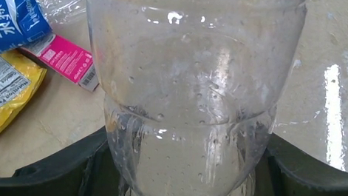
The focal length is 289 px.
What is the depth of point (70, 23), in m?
0.360
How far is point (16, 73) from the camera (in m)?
0.331
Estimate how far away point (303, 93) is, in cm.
29.4
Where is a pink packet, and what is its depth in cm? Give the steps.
Pixel: (64, 58)
Opposite edges: (56, 71), (73, 43)
Size in pixels = √((73 − 56)² + (71 − 43)²) = 33 px
True size ≈ 3.6 cm
Depth = focal length × true size / size in pixels = 289 × 3.6 / 33 = 31.5 cm
